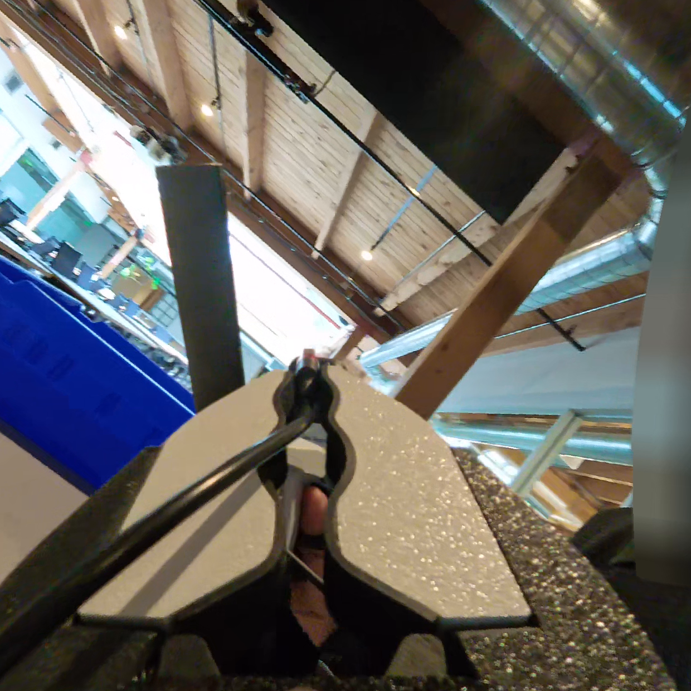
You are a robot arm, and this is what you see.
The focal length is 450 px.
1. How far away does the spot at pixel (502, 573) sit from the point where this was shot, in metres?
0.068 metres
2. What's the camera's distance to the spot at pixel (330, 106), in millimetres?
4334 millimetres
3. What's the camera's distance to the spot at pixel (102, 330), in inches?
21.4 inches
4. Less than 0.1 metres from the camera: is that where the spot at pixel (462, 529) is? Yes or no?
Yes
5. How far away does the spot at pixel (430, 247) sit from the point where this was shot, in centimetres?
506.7 centimetres
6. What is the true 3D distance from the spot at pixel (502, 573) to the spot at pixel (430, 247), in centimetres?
517.2 centimetres
